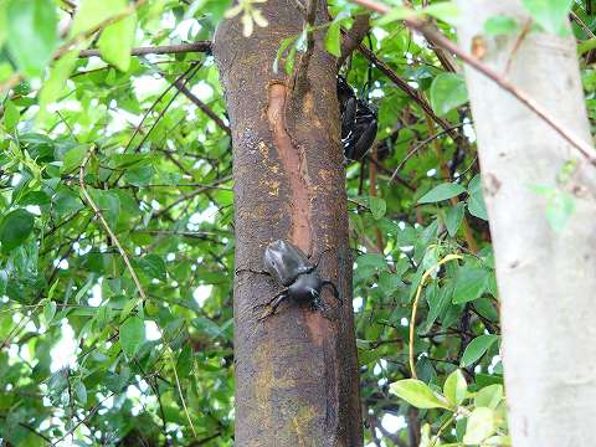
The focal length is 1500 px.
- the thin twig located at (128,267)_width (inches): 0.1
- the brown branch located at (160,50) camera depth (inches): 33.7
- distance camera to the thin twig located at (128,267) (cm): 88.6
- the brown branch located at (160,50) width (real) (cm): 0.4
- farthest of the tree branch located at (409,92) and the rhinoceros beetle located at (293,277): tree branch
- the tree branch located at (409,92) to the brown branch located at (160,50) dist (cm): 17.4
